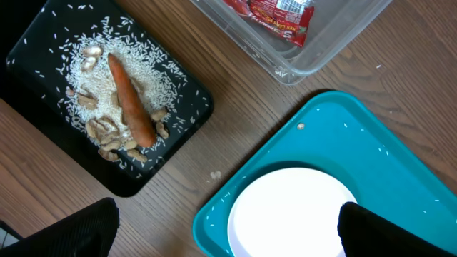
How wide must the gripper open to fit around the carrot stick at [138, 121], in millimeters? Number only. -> 23
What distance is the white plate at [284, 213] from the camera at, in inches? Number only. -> 13.1
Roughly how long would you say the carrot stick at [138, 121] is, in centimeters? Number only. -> 13.3
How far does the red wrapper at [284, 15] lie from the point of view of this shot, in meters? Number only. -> 0.273
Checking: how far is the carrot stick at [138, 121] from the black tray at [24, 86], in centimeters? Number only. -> 18.0
